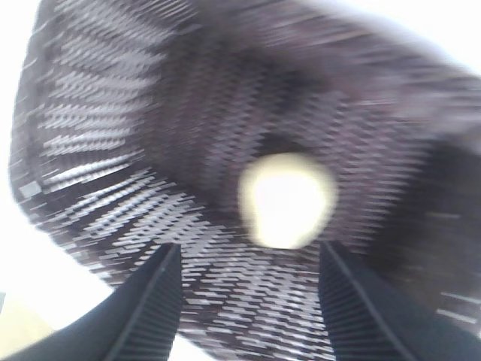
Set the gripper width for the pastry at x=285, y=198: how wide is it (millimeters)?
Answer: 68 millimeters
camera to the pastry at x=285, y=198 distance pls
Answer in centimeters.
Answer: 26.1 centimeters
